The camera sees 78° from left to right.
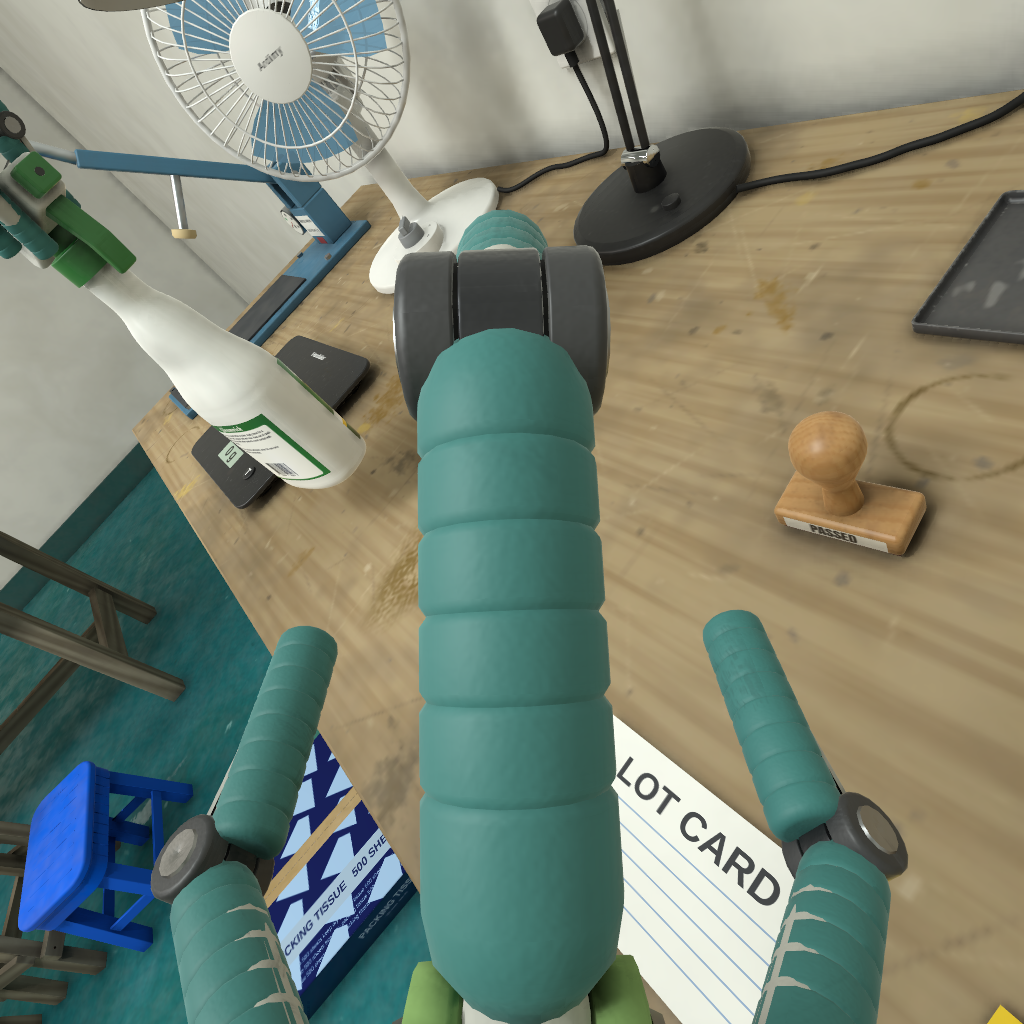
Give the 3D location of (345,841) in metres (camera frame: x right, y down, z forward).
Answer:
(-0.340, 0.673, 1.280)

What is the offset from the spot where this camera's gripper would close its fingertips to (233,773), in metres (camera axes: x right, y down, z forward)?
(-0.054, 0.044, -0.013)

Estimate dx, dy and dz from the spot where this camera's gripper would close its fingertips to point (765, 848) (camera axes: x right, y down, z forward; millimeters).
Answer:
(104, 134, 127)

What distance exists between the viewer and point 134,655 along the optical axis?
7.761 ft

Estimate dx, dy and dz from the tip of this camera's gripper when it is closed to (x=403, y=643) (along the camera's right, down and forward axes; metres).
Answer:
(-0.078, 0.088, 0.314)

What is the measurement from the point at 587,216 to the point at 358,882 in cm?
122.5

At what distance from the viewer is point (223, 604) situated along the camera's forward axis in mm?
2224

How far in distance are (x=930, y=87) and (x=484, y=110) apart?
1.811 feet

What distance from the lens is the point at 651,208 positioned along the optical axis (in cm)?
55.8

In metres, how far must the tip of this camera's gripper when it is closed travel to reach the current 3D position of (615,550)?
0.267

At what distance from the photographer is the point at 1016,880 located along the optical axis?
218mm

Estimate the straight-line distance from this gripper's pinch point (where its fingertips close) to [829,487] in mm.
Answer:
213

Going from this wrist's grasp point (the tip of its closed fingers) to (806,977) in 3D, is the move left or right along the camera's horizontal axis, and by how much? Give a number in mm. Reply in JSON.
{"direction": "right", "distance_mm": 39}

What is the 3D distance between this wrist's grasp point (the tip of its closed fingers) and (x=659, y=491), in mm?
283

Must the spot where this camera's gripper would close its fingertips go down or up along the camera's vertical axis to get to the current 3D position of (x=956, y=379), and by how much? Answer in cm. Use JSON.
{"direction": "up", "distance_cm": 7.6}

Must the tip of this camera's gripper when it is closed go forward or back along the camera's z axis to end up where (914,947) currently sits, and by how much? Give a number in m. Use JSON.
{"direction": "forward", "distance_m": 0.089}

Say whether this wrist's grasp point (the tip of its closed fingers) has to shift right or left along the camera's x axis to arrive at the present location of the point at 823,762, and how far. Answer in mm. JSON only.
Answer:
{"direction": "right", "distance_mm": 57}

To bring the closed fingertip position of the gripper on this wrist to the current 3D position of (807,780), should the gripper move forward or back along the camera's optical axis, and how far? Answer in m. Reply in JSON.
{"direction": "back", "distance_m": 0.020}

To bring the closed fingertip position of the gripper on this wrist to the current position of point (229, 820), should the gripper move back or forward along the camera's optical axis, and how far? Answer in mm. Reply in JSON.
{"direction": "back", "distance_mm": 22}

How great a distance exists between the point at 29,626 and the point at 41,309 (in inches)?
78.33
